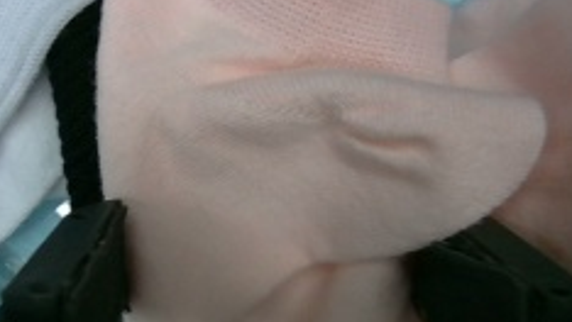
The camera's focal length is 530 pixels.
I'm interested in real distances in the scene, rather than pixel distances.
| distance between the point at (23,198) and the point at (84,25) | 46 millimetres |
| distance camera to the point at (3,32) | 111 millimetres |
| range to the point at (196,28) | 91 millimetres |
